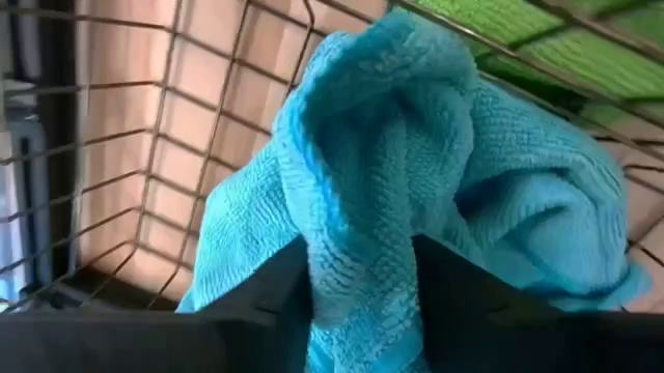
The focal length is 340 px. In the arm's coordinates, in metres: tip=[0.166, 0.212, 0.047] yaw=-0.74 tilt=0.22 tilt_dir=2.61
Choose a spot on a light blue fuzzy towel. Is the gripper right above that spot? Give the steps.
Light blue fuzzy towel: at (415, 208)
Going straight down, the gripper lands at: (365, 247)
Gap right in the image ~ 0.014 m
Gap up in the image ~ 0.020 m
Image right, in the arm's axes = (cos(yaw), sin(yaw)) = (cos(-0.74), sin(-0.74)) = (0.738, -0.674)
Image up, in the arm's axes = (-sin(yaw), cos(yaw)) = (0.674, 0.738)
Move = gap right * image right + gap up * image up = 0.014 * (0.738, -0.674) + 0.020 * (0.674, 0.738) = (0.024, 0.005) m
Target = tip + move = (0.166, 0.212) + (0.024, 0.005) = (0.190, 0.217) m
Distance to move = sqrt(0.024**2 + 0.005**2) = 0.025 m
Lined up (within 0.02 m)? 0.025 >= 0.02, so no
